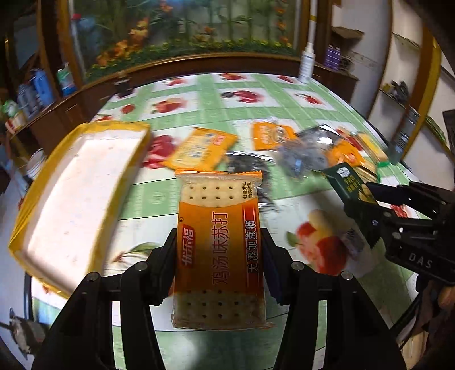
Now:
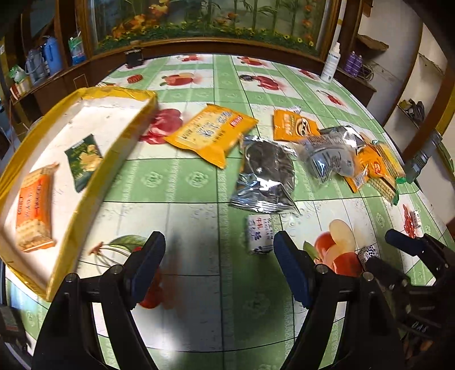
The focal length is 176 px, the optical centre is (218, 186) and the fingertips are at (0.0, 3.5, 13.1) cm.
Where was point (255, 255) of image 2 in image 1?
[245, 249]
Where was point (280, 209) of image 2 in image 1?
[262, 208]
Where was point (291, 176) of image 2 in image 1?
[267, 180]
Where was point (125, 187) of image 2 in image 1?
[135, 206]
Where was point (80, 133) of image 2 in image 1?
[88, 164]
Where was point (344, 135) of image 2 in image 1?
[318, 134]
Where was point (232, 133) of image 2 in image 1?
[217, 151]
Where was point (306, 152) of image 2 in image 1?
[282, 157]
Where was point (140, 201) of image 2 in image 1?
[149, 216]
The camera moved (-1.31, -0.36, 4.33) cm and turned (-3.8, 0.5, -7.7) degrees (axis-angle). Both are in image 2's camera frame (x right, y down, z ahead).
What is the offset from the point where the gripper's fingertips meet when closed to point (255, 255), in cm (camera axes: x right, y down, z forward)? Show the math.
In image 1: (245, 249)
Lens distortion: too large to triangulate
Estimated depth ≈ 14.0 cm
Right of the camera ≈ 3.1 cm
Down from the camera ≈ 5.9 cm
From the fingertips = (right, down, depth) - fingertips = (3.1, 5.9, 14.0) - (0.0, 3.5, 13.1) = (3.1, 2.4, 0.9) cm
Would closing now pinch that exact spot? no
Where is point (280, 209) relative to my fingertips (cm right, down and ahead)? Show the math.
In image 1: (262, 208)
Lens distortion: too large to triangulate
Estimated depth ≈ 15.7 cm
Right of the camera ≈ 5.8 cm
Down from the camera ≈ 2.1 cm
From the fingertips = (right, down, depth) - fingertips = (5.8, 2.1, 15.7) - (0.0, 3.5, 13.1) = (5.8, -1.4, 2.6) cm
Would closing now pinch that exact spot? no
